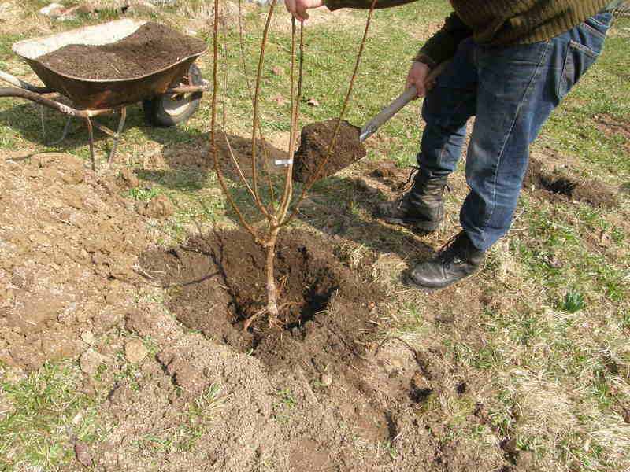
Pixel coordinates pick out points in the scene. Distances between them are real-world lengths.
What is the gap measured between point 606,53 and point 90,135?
10.7 m

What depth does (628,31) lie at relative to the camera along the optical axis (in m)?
11.6

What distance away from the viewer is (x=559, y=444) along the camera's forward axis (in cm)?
190

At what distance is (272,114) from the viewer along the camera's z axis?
451 cm

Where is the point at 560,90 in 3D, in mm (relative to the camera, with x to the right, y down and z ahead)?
(1093, -651, 1871)

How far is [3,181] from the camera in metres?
2.22

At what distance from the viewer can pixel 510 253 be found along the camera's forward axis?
2.95 meters

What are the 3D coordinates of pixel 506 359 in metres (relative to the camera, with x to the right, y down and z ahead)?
(1.03, 0.66, 2.25)

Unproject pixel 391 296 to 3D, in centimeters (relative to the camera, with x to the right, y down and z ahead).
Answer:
(46, 36, 254)

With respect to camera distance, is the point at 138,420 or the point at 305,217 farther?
the point at 305,217

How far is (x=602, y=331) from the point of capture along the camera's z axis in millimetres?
2475

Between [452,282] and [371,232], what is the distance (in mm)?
683

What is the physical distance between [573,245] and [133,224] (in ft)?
10.1

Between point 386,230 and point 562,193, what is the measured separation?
182 cm

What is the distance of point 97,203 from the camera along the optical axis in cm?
260

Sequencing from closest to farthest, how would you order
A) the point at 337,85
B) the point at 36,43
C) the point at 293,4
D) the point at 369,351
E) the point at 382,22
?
1. the point at 293,4
2. the point at 369,351
3. the point at 36,43
4. the point at 337,85
5. the point at 382,22

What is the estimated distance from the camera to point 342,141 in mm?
3102

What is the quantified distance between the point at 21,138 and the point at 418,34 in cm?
798

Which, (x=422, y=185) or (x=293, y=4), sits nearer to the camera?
(x=293, y=4)

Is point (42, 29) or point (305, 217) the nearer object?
point (305, 217)

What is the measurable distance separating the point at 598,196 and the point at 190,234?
337 centimetres

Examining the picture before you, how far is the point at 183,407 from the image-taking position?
6.17ft

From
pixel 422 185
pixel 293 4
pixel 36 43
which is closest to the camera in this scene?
pixel 293 4
